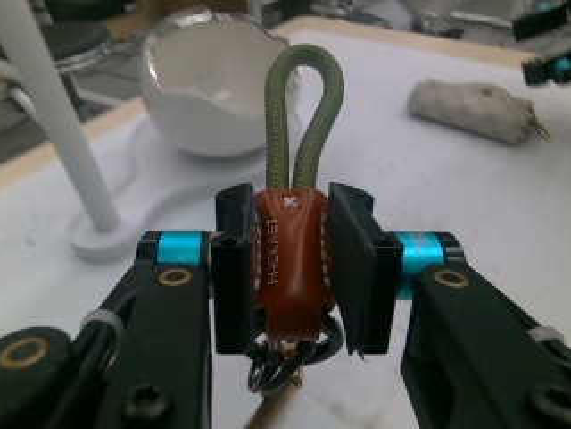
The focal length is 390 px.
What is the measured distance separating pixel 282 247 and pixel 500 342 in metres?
0.053

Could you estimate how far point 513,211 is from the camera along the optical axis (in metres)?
0.311

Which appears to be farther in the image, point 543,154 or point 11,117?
point 11,117

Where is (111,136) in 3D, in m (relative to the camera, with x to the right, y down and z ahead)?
(-0.179, -0.080, 0.383)

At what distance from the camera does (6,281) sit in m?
0.258

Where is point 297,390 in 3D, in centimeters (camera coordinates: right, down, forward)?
(0.6, 9.4, 20.7)

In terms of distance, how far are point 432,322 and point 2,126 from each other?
6.412 feet

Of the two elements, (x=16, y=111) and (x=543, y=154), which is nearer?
(x=543, y=154)

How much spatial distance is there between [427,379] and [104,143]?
1.240 ft

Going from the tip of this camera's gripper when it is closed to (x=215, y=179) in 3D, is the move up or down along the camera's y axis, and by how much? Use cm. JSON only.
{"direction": "up", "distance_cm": 3.6}

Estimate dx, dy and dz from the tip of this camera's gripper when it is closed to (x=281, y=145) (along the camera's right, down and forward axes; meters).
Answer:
(-0.003, -0.029, 0.012)

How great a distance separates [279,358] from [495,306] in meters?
0.059

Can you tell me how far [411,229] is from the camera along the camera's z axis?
0.297 metres

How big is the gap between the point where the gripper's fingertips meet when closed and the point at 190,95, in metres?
0.195

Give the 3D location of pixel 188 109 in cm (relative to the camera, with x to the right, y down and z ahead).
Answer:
(-7.2, -7.7, 28.0)

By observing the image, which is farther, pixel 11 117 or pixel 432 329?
pixel 11 117

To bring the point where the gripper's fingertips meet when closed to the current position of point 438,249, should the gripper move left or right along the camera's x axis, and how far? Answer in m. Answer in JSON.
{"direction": "right", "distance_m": 0.031}

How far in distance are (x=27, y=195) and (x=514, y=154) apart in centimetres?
44.2

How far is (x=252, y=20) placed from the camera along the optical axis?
0.327 metres

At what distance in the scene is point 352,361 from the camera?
8.64 inches

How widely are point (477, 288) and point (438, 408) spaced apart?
2.3cm

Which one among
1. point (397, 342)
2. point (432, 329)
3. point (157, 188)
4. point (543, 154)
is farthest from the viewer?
point (543, 154)

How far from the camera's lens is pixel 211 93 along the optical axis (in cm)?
33.6

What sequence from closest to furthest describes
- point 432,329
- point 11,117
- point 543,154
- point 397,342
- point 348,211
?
1. point 432,329
2. point 348,211
3. point 397,342
4. point 543,154
5. point 11,117

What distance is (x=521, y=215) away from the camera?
1.009 feet

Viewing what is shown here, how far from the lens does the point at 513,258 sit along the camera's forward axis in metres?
0.276

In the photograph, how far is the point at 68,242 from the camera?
28.6cm
